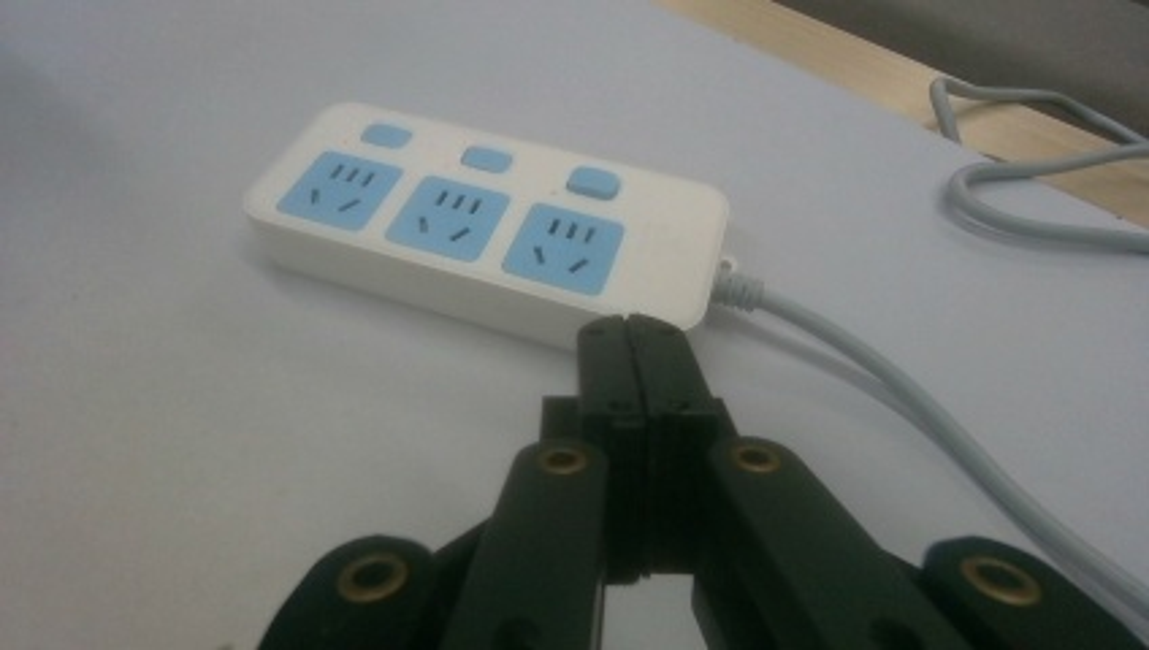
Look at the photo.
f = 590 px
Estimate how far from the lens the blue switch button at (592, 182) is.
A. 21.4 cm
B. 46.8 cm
A

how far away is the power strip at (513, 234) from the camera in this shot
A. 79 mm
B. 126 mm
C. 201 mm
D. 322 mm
C

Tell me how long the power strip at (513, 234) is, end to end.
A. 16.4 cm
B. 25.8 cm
A

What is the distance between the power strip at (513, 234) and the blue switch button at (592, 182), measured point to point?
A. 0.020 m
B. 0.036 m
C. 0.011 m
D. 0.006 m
B

